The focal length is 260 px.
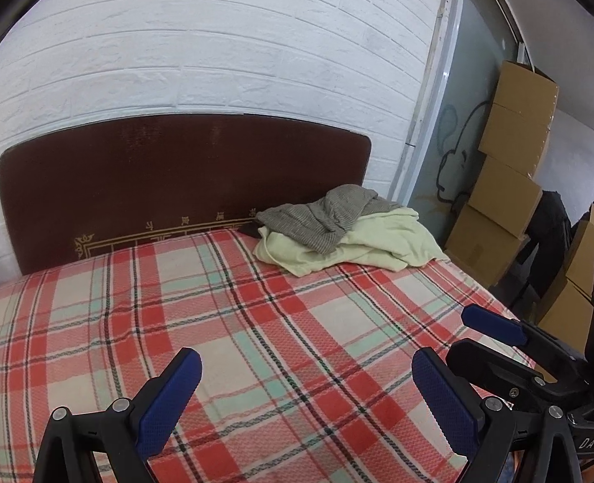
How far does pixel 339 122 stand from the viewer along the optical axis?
1.850 feet

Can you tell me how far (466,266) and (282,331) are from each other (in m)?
1.138

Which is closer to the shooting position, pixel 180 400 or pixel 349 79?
pixel 180 400

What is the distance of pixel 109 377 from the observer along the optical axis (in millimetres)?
202

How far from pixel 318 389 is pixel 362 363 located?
0.074 meters

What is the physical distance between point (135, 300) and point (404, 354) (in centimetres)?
39.5

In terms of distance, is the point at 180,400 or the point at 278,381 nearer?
the point at 180,400

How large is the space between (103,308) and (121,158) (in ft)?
0.770

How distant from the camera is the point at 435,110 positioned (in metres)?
0.666

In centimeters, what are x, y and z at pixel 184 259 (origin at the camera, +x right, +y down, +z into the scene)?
(-19.2, 2.6, 41.0)

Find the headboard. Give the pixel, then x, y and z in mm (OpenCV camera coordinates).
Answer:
[172, 182], at (-218, -108, 408)

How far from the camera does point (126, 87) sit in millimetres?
292

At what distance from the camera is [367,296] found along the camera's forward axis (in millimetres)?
418

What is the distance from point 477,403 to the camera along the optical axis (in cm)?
5.3

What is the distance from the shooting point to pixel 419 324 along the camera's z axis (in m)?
0.379

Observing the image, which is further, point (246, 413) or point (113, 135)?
point (113, 135)

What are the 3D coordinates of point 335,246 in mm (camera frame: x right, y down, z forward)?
(64, 8, 427)

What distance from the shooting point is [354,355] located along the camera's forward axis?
1.018ft
